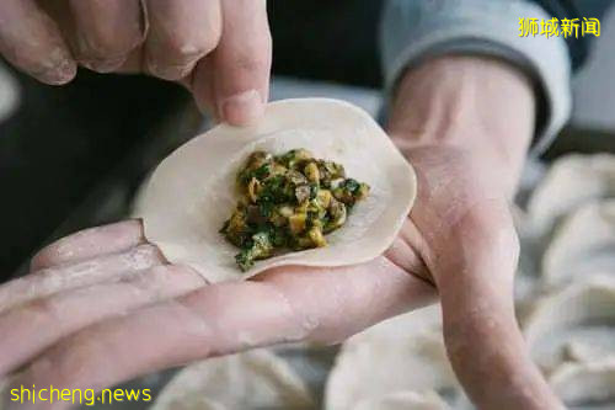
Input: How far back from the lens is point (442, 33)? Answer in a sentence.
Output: It's about 59.8 cm away.
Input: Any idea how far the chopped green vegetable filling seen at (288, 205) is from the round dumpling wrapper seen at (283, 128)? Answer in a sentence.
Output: I'd say 3.9 cm.
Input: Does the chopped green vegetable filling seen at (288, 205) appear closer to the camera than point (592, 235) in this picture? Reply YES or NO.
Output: YES
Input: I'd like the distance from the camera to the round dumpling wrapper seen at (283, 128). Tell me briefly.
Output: 52.7 cm or so.
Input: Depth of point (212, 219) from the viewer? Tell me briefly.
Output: 51.6 cm or so.
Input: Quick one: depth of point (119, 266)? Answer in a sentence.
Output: The depth is 46.8 cm.
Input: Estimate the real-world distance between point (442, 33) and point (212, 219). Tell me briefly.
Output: Estimated: 13.4 cm.
